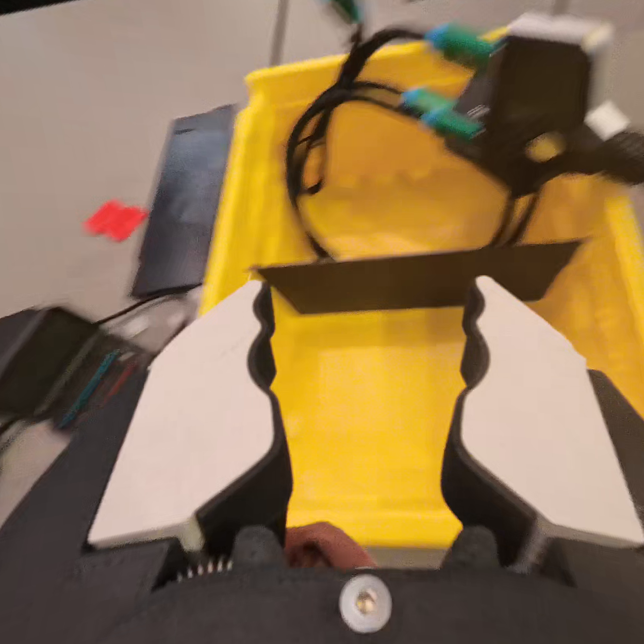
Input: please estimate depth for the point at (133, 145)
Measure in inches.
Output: 19.0
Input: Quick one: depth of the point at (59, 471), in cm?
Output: 7.4
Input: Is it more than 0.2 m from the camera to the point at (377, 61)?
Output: yes
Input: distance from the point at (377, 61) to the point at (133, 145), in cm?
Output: 31.9
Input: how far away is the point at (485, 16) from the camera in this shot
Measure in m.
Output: 0.405
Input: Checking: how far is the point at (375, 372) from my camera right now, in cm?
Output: 29.2
